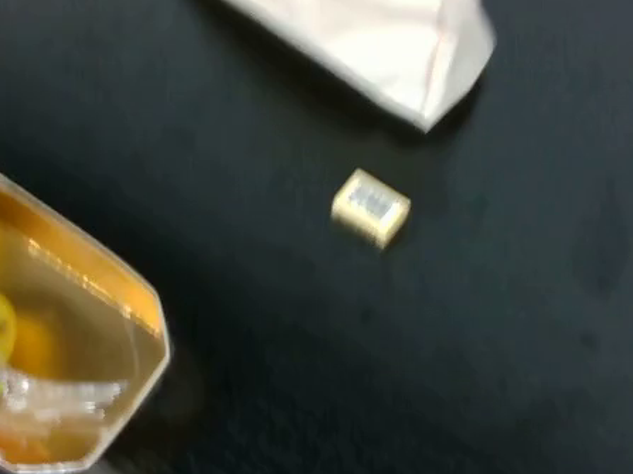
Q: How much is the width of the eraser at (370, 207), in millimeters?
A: It's about 37 mm across.
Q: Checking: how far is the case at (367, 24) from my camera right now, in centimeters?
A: About 45.2 cm.
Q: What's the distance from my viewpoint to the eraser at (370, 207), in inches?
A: Looks like 17.4 in.
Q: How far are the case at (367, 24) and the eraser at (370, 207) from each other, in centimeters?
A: Around 9.7 cm, point to point.
